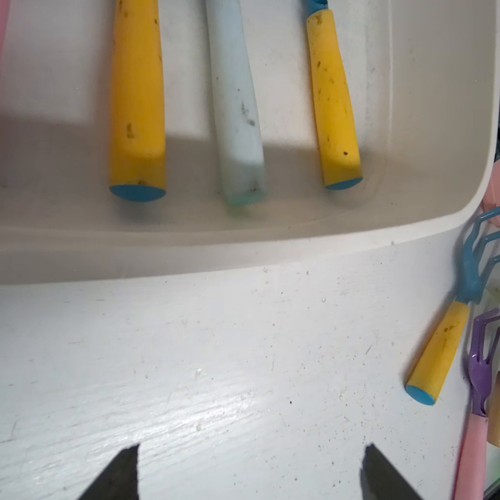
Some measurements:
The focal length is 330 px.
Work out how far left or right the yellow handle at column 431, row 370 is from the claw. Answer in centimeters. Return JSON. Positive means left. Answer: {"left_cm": -16.1}
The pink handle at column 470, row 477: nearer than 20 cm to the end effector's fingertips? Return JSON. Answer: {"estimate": false}
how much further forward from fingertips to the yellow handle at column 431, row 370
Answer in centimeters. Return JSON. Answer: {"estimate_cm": 16.0}
